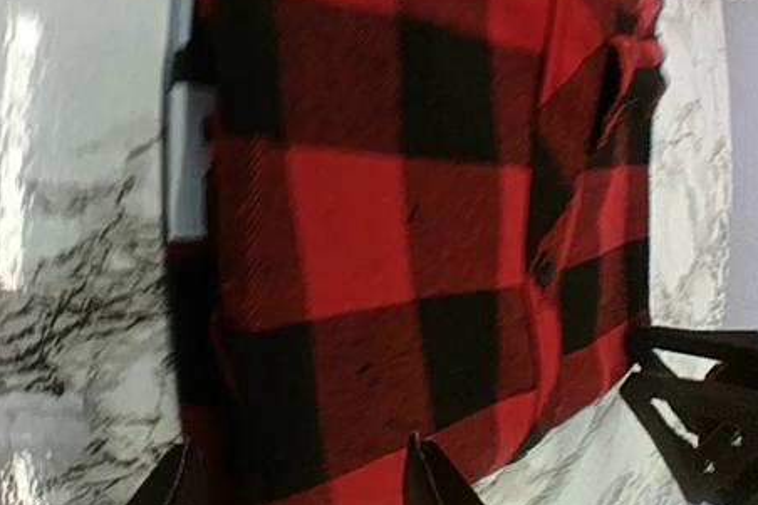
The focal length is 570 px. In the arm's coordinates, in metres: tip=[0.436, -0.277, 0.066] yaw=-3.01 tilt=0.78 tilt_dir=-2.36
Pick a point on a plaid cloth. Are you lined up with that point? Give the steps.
Plaid cloth: at (420, 51)
Where the gripper would land if lowered straight down: (231, 425)
Offset right in the image ≈ 0.061 m
Offset up in the image ≈ 0.087 m
Image right, in the arm's axes = (cos(yaw), sin(yaw)) = (cos(-3.01), sin(-3.01)) = (-0.991, -0.131)
Image up, in the arm's axes = (-sin(yaw), cos(yaw)) = (0.131, -0.991)
Move = offset right · image right + offset up · image up = 0.061 · (-0.991, -0.131) + 0.087 · (0.131, -0.991) = (-0.049, -0.094) m
Goal = tip + move = (0.436, -0.277) + (-0.049, -0.094) = (0.387, -0.371) m
Distance to move = √((-0.049)² + (-0.094)²) = 0.106 m
Lined up (within 0.02 m)? 0.106 ≥ 0.02, so no
